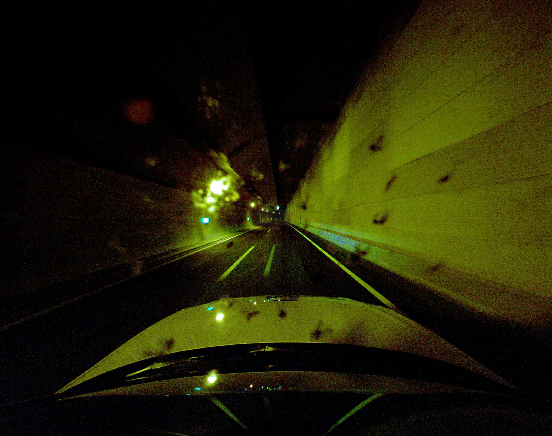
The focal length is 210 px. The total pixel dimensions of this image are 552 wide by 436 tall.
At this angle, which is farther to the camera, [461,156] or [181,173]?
[181,173]

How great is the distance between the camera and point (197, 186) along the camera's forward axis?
1282 cm

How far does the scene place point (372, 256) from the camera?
6879 millimetres

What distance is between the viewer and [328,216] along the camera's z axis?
668 inches

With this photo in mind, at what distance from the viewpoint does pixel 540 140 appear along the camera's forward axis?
9.98 ft

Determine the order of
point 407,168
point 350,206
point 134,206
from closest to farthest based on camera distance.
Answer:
1. point 407,168
2. point 134,206
3. point 350,206

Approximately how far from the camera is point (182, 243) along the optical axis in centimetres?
1109

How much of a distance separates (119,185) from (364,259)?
8.75 meters

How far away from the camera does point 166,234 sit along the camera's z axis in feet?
32.1

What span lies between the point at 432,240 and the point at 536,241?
215cm

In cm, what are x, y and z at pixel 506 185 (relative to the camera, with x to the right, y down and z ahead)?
(383, -52, 349)

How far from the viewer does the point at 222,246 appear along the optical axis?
37.7 ft

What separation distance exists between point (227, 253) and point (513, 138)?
8.79 metres

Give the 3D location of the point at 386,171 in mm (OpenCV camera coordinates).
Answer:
(3865, -1629, 7473)

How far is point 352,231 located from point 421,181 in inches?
227

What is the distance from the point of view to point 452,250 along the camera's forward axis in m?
4.59

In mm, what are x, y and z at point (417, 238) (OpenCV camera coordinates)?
(3862, 587, 5785)

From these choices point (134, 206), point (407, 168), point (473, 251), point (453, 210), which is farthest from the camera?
point (134, 206)

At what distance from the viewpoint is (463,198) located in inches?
170

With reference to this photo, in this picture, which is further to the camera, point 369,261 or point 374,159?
point 374,159

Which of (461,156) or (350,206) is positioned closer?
(461,156)

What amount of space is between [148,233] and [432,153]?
1014cm

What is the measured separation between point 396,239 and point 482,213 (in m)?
3.04
